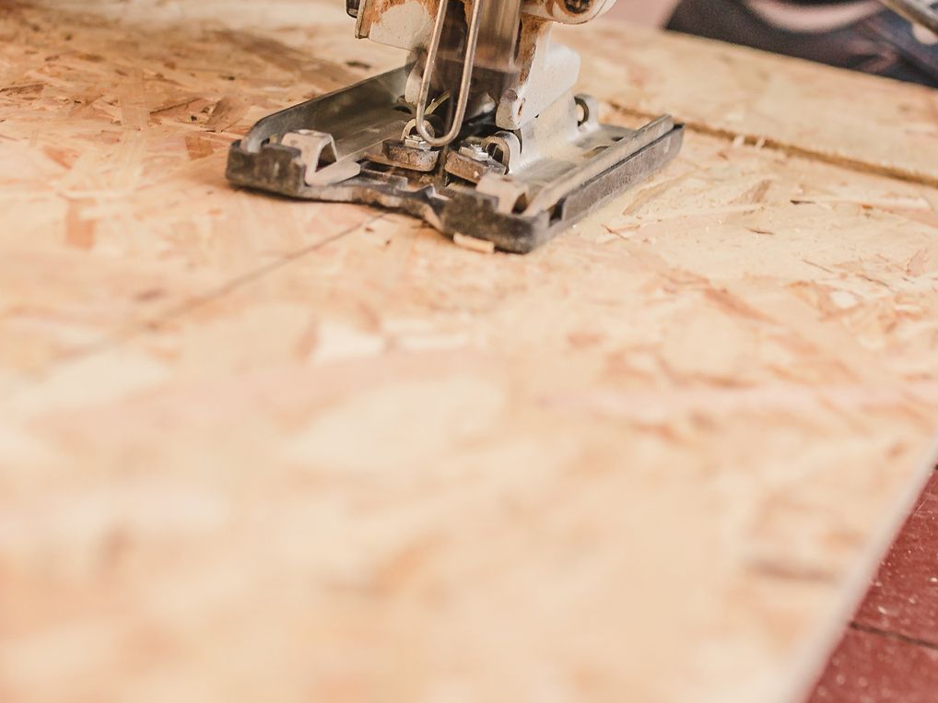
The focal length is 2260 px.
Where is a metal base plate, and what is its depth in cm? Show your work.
Location: (439, 191)
Opposite edges: (229, 150), (664, 165)
Apparent span = √((664 - 229)² + (165 - 150)²) = 435 px
Physical span ≈ 10.3 cm
Depth = focal length × physical span / apparent span = 2260 × 10.3 / 435 = 53.5 cm
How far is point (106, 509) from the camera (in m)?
0.389
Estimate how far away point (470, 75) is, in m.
0.535
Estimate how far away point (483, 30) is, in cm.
54.4
